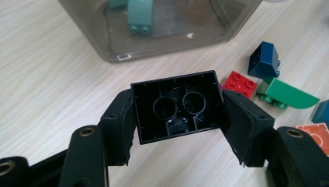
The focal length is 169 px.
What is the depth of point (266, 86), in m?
0.185
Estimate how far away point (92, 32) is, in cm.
16.0
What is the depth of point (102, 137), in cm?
6.7
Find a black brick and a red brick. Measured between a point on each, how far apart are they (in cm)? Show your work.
Black brick: at (179, 107), depth ≈ 10.0 cm
Red brick: at (239, 83), depth ≈ 19.4 cm
Gap across the image ≈ 8.1 cm
Depth gap = 19.4 − 10.0 = 9.4 cm
Straight-line distance = √(gap across the image² + depth gap²) = √(8.1² + 9.4²) = 12.4 cm
